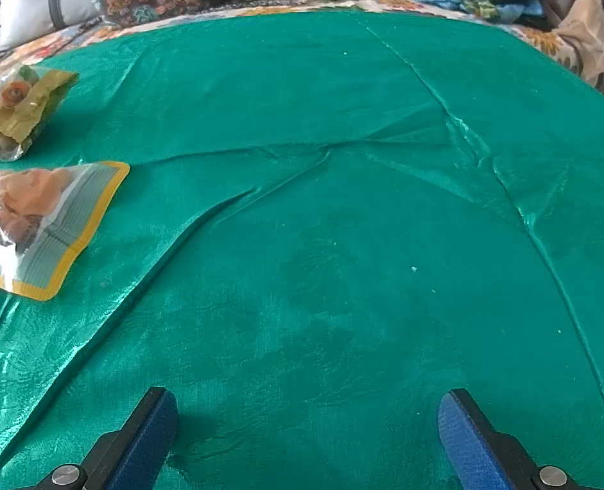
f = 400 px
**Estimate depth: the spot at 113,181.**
The spot at 113,181 lies at roughly 19.5 centimetres from the camera.

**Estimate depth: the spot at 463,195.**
The spot at 463,195 lies at roughly 18.7 centimetres from the camera.

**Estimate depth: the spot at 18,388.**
The spot at 18,388 lies at roughly 11.6 centimetres from the camera.

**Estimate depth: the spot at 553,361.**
The spot at 553,361 lies at roughly 12.2 centimetres from the camera.

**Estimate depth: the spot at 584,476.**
The spot at 584,476 lies at roughly 9.0 centimetres from the camera.

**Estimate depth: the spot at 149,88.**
The spot at 149,88 lies at roughly 29.3 centimetres from the camera.

